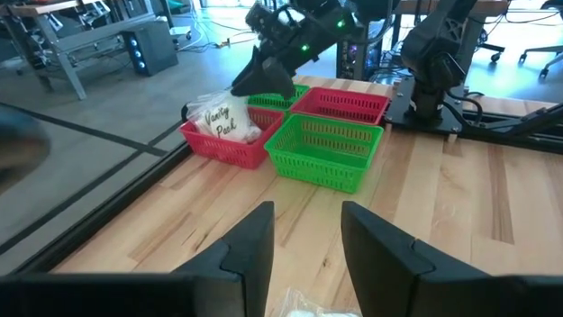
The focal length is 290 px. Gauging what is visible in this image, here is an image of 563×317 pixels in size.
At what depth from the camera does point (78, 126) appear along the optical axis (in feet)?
8.273

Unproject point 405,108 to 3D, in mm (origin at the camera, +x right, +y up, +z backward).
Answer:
(232, 93, -540)

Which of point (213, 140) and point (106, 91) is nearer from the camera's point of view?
point (213, 140)

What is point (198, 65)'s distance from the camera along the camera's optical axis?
3.510 metres

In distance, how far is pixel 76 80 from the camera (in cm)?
288.8

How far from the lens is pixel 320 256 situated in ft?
1.112

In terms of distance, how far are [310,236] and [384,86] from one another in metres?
0.446

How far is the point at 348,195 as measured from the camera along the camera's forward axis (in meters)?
0.413

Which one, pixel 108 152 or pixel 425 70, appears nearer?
pixel 425 70

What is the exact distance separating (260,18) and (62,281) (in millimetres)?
408

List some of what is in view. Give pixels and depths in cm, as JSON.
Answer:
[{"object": "green bin", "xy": [324, 150], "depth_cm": 50.4}]

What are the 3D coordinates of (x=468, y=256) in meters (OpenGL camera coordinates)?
(0.210, -0.110, -0.320)

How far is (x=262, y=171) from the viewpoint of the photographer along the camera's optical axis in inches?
18.63

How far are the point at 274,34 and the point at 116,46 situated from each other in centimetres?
418.3

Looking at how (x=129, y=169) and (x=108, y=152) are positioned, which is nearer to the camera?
(x=129, y=169)

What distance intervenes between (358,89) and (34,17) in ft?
10.131

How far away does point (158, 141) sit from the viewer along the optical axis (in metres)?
2.193

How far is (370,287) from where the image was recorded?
0.078 meters
